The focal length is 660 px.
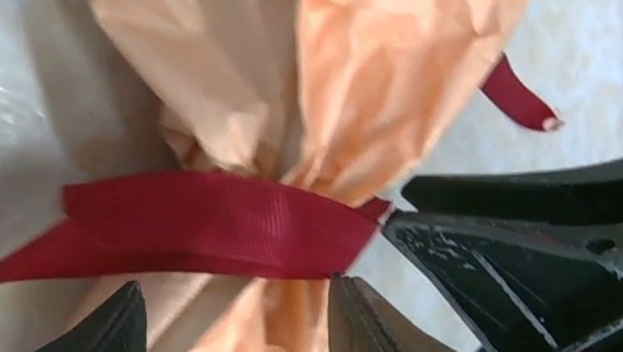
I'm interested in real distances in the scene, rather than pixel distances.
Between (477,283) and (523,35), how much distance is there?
222mm

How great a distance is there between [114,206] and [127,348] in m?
0.077

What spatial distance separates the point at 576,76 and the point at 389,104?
0.307 meters

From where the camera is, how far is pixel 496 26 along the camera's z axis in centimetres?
24.1

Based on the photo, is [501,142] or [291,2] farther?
[501,142]

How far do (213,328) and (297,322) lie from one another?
3.2 cm

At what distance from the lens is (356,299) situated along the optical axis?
0.426 feet

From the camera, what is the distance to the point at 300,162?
204mm

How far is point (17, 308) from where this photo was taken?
204mm

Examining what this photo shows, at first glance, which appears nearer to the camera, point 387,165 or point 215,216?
point 215,216

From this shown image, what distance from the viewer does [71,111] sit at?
0.695ft

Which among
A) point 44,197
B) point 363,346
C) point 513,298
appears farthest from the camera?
point 513,298

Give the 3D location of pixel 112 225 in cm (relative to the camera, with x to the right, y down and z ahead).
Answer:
(-5.8, 1.4, 18.4)

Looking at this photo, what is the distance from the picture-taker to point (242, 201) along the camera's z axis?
0.631 ft

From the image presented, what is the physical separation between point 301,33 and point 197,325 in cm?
9.4

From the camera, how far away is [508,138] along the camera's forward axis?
0.430m

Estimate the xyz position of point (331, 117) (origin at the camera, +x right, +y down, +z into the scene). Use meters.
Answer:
(0.006, -0.019, 0.212)

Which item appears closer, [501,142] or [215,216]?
[215,216]

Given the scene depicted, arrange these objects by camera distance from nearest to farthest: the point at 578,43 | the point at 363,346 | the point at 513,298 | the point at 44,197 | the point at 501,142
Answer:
the point at 363,346
the point at 44,197
the point at 513,298
the point at 501,142
the point at 578,43

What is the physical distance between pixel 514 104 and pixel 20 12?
0.319 m

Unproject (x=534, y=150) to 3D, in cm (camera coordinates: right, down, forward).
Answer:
(14.8, -1.7, 45.7)

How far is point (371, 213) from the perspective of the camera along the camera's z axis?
0.239m

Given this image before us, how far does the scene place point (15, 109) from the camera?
0.649 feet
